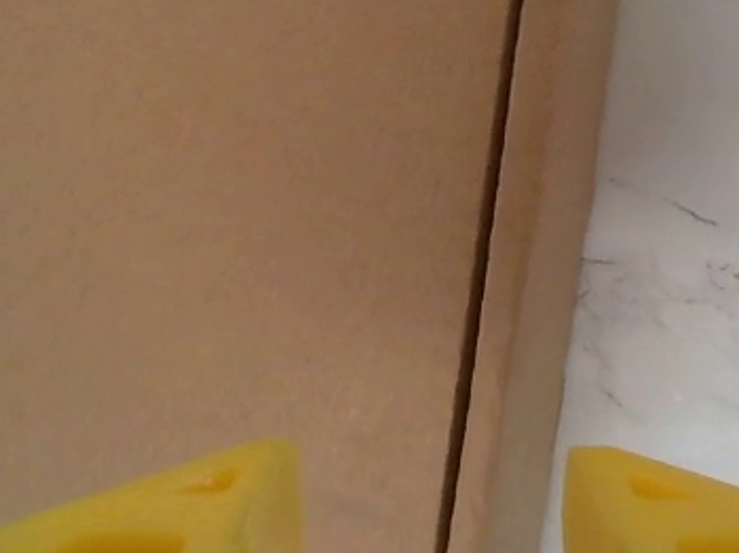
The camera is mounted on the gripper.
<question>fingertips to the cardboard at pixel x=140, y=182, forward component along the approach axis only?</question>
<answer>8.7 cm</answer>
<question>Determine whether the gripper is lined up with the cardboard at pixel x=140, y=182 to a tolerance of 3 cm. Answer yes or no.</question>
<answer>No</answer>
